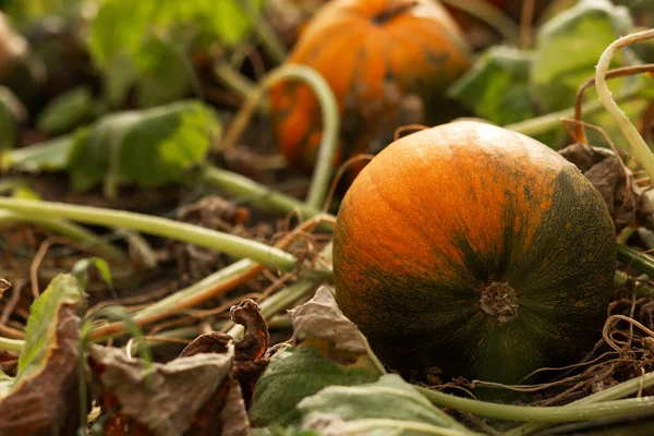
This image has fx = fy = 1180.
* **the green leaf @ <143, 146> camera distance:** 50.5 inches.
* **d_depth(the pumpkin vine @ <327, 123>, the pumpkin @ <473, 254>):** 17.7 inches.
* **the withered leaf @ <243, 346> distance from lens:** 32.8 inches.
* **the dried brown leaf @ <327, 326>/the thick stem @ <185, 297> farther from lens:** The thick stem.
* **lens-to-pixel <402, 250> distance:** 32.7 inches.
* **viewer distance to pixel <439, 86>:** 52.2 inches.
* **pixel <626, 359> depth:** 33.1 inches.
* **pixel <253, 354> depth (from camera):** 32.9 inches.
